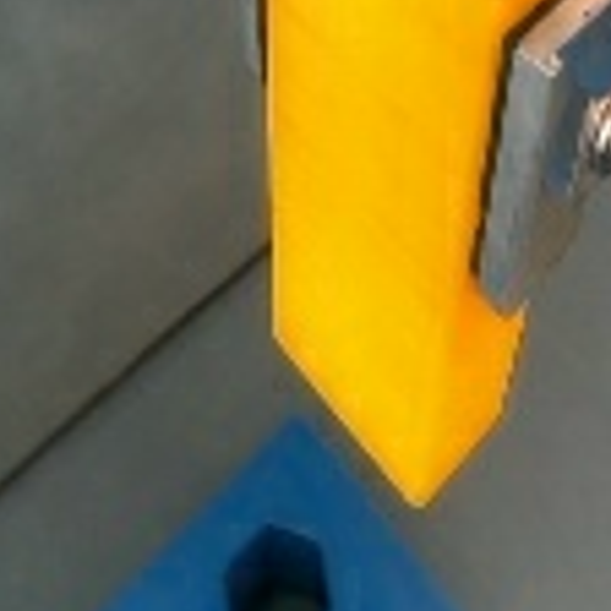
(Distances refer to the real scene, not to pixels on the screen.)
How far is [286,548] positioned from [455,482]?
9.4cm

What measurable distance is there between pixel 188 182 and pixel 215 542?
6.32 inches

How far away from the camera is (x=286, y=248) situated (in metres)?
0.176

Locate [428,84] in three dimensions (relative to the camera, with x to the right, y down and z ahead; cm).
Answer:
(1.8, -2.4, 12.3)

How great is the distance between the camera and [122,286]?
1.432 ft

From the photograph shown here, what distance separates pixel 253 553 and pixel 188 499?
6.9cm

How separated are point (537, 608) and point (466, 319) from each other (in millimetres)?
256

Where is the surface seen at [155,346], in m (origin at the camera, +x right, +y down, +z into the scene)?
(-0.077, 0.016, 0.448)

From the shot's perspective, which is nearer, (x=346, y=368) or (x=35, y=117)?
(x=346, y=368)

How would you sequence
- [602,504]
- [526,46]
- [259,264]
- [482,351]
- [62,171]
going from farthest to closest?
[259,264], [62,171], [602,504], [482,351], [526,46]

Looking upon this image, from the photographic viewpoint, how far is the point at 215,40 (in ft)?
1.483

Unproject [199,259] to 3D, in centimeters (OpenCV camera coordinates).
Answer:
(-5.5, -1.8, 45.3)

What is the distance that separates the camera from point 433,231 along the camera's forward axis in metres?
0.137

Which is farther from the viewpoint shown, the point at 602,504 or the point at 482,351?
the point at 602,504

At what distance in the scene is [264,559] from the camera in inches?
14.14

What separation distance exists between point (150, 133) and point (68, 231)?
5.6 centimetres

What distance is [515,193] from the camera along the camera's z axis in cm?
12.0

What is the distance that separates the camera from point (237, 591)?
13.81 inches

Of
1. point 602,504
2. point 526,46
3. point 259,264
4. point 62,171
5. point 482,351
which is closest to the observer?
point 526,46

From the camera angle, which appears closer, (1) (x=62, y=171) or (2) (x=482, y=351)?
(2) (x=482, y=351)

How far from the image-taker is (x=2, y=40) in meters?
0.406

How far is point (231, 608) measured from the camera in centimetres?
34.2

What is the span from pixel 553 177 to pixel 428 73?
2.1 centimetres
